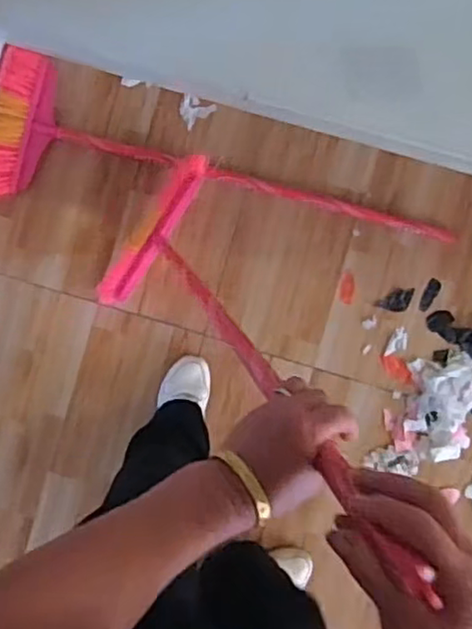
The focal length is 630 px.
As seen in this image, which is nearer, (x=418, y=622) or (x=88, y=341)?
(x=418, y=622)

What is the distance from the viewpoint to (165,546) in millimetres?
441

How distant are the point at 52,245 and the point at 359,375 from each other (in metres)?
0.64

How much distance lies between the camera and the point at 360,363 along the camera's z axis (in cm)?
124.6

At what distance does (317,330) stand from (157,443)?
1.212 ft

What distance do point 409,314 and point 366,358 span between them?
4.56 inches

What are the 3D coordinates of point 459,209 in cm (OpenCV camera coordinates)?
(41.5, -20.2, 123.2)

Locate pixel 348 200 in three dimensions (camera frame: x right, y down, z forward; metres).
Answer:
(0.214, -0.223, 1.243)

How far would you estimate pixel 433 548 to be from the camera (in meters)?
0.39

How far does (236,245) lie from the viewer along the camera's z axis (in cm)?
120.6

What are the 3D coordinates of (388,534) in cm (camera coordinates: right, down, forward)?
(8.8, 12.9, 39.8)

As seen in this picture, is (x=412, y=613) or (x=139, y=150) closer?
(x=412, y=613)

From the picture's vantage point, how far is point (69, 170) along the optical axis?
118.1cm

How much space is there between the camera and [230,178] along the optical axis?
1159mm

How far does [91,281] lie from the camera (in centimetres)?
119.1

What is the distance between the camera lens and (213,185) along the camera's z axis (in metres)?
1.18

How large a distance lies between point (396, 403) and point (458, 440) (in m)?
0.12

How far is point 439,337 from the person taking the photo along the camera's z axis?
1.25m

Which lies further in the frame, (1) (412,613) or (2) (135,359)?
(2) (135,359)

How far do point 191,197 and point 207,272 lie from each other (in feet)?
0.50

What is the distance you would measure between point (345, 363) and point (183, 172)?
1.556ft
